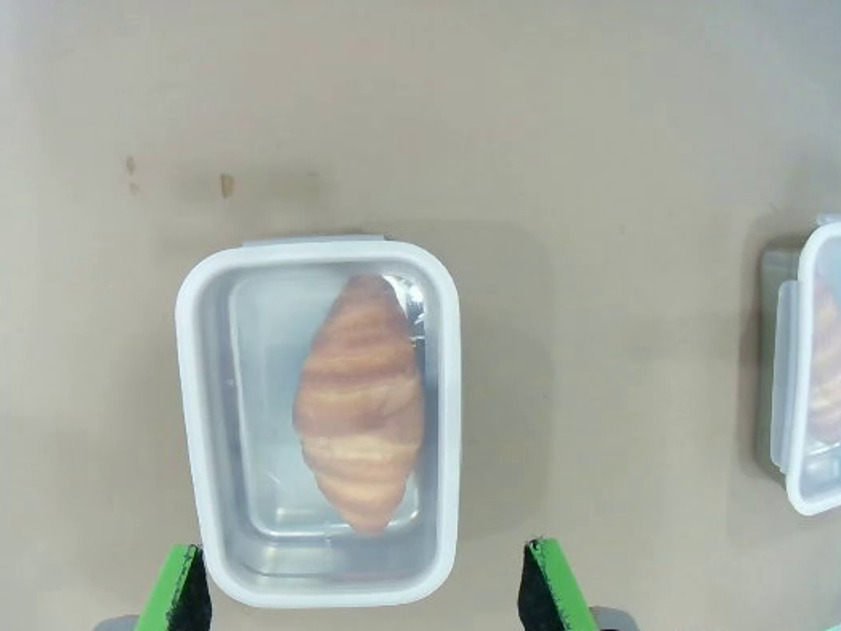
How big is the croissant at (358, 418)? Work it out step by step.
True span ≈ 14.1 cm
Endpoints: (358, 276), (358, 530)
Span in the image = 530 - 276 = 254 px
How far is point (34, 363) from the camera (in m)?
0.33
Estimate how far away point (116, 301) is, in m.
0.32
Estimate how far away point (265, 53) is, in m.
0.28
